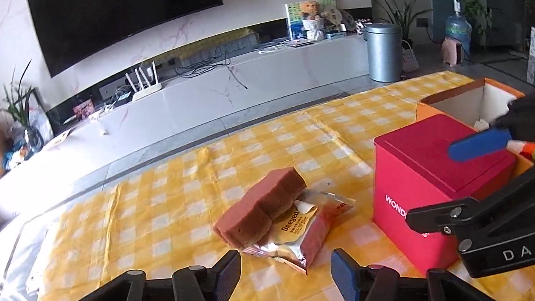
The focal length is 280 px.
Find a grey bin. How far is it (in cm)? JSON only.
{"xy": [383, 38], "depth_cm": 158.0}
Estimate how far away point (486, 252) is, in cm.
9.6
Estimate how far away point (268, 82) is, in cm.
169.9
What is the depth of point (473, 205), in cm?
12.2
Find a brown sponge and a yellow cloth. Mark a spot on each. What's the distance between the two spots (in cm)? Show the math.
Brown sponge: pixel (247, 220), depth ~ 31.2 cm
Yellow cloth: pixel (153, 225), depth ~ 41.4 cm
Offset across the image ~ 17.1 cm
Depth offset = 41.4 - 31.2 = 10.2 cm
Straight-line distance = sqrt(offset across the image**2 + depth offset**2) = sqrt(17.1**2 + 10.2**2) = 19.9 cm
